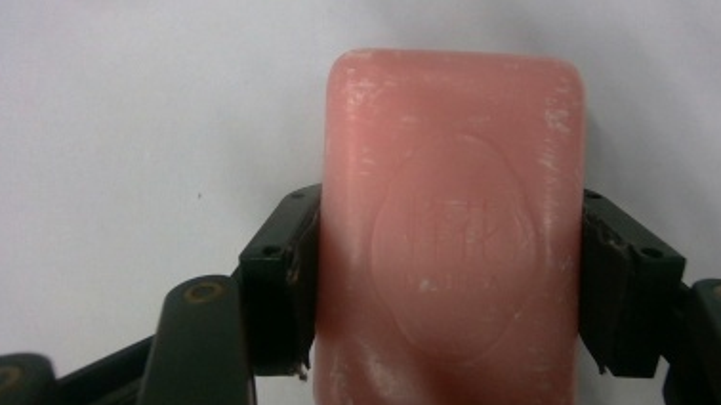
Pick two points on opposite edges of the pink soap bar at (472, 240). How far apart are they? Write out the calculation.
True span ≈ 4.6 cm
Opposite edges: (321, 235), (579, 244)
Span in pixels = √((579 - 321)² + (244 - 235)²) = 258 px
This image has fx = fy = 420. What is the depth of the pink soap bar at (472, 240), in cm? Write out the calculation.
Depth = focal length × true span / span in pixels = 420 × 4.6 / 258 = 7.5 cm
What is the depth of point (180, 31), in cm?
11.0
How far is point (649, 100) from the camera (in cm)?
10.9
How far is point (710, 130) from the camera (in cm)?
10.9
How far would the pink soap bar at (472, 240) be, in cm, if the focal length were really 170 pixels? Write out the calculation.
Depth = focal length × true span / span in pixels = 170 × 4.6 / 258 = 3.0 cm
